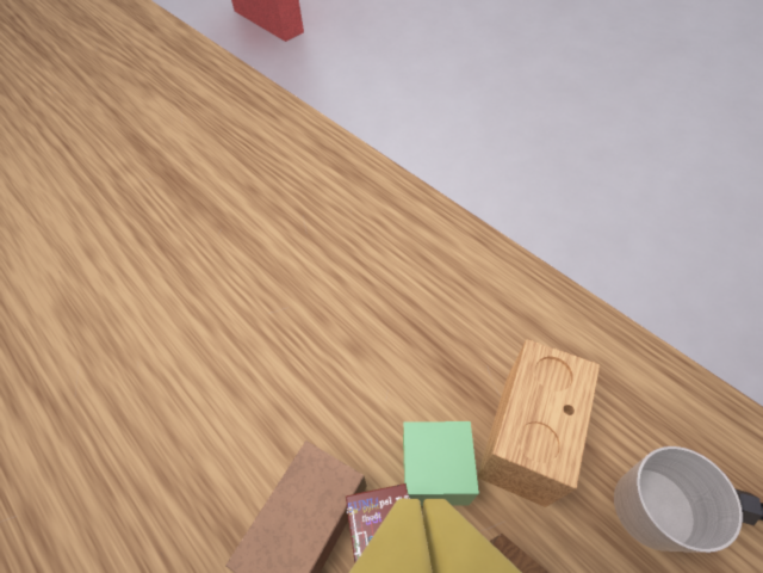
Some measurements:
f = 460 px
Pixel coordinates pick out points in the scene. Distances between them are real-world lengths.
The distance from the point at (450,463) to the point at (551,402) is 3.0 in.
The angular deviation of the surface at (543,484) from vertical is 0°.
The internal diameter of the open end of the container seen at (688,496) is 2.2 in.
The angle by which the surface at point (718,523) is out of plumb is 5°.
